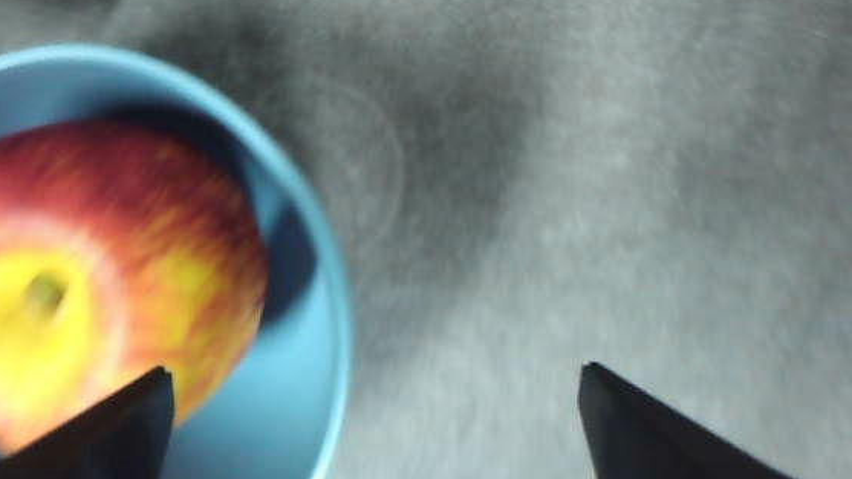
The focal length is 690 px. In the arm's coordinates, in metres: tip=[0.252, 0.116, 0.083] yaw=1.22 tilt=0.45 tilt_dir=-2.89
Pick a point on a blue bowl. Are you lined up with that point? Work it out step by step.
Blue bowl: at (248, 461)
Where the gripper would land: (438, 331)
Error right in the picture ≈ -0.042 m
Error up in the picture ≈ -0.029 m
Picture right, in the arm's axes = (cos(yaw), sin(yaw)) = (cos(1.22), sin(1.22)) = (0.344, 0.939)
Picture up, in the arm's axes = (-sin(yaw), cos(yaw)) = (-0.939, 0.344)
Move = error right × picture right + error up × picture up = -0.042 × (0.344, 0.939) + (-0.029) × (-0.939, 0.344) = (0.013, -0.049) m
New position = tip + move = (0.252, 0.116) + (0.013, -0.049) = (0.265, 0.067) m
Length of the move = √(0.013² + (-0.049)²) = 0.051 m
Lined up (within 0.02 m)? 0.051 ≥ 0.02, so no
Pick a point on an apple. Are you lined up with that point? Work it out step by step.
Apple: at (72, 257)
Where the gripper would land: (438, 331)
Error right in the picture ≈ -0.058 m
Error up in the picture ≈ 0.022 m
Picture right, in the arm's axes = (cos(yaw), sin(yaw)) = (cos(1.22), sin(1.22)) = (0.344, 0.939)
Picture up, in the arm's axes = (-sin(yaw), cos(yaw)) = (-0.939, 0.344)
Move = error right × picture right + error up × picture up = -0.058 × (0.344, 0.939) + 0.022 × (-0.939, 0.344) = (-0.041, -0.047) m
New position = tip + move = (0.252, 0.116) + (-0.041, -0.047) = (0.211, 0.069) m
Length of the move = √((-0.041)² + (-0.047)²) = 0.062 m
Lined up (within 0.02 m)? 0.062 ≥ 0.02, so no
